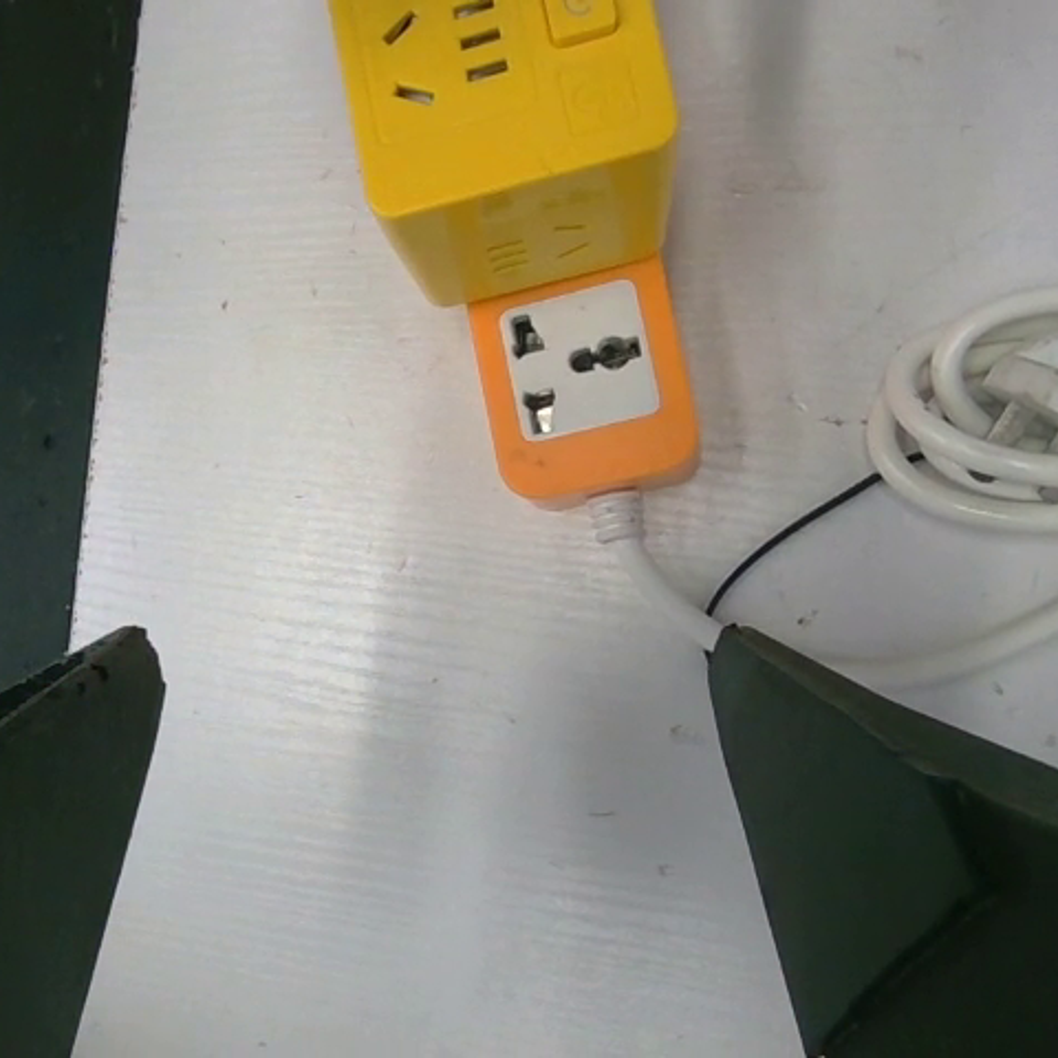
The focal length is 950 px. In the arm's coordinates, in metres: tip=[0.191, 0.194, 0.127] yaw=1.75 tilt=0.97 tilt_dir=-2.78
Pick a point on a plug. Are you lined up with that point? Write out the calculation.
Plug: pixel (589, 397)
Spot straight below the gripper: (544, 632)
Error right in the picture ≈ 0.016 m
Error up in the picture ≈ 0.056 m
Picture right, in the arm's axes = (cos(yaw), sin(yaw)) = (cos(1.75), sin(1.75)) = (-0.178, 0.984)
Picture up, in the arm's axes = (-sin(yaw), cos(yaw)) = (-0.984, -0.178)
Move = error right * picture right + error up * picture up = 0.016 * (-0.178, 0.984) + 0.056 * (-0.984, -0.178) = (-0.058, 0.006) m
Goal = tip + move = (0.191, 0.194) + (-0.058, 0.006) = (0.133, 0.200) m
Length of the move = sqrt((-0.058)^2 + 0.006^2) = 0.058 m
Lined up (within 0.02 m)? 0.058 >= 0.02, so no
